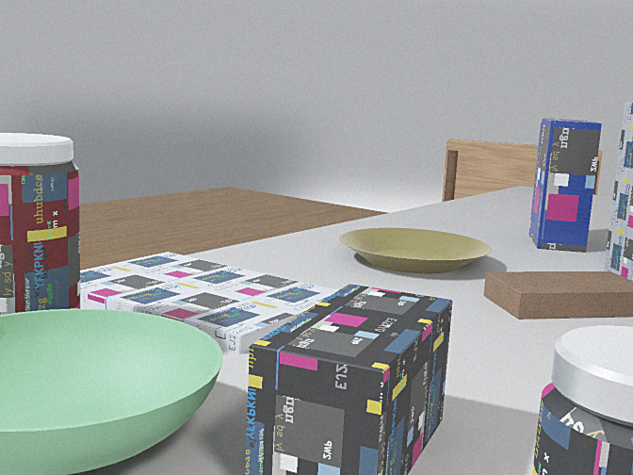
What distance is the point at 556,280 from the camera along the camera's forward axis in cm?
73.0

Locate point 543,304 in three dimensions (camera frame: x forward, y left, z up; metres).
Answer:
(0.687, -0.207, -0.061)

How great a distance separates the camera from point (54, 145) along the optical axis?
1.648ft

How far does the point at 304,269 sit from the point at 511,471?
0.45 metres

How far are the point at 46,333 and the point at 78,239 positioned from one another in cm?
7.7

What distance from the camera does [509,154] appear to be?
6.887 feet

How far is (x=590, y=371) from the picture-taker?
22.4 cm

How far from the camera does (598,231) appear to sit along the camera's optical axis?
3.795ft

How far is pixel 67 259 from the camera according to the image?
52.3cm

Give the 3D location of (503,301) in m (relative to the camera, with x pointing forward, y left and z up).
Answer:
(0.713, -0.177, -0.060)

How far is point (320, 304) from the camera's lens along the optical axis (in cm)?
42.8

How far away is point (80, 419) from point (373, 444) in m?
0.19

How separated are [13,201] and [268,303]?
0.768ft

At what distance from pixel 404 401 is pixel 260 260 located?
0.50 meters

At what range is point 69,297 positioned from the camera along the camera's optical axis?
52.9 centimetres

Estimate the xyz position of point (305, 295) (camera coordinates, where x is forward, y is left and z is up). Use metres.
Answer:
(0.677, 0.010, -0.052)

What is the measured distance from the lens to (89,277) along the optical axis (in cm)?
70.2

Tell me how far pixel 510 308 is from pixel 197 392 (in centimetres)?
39.9
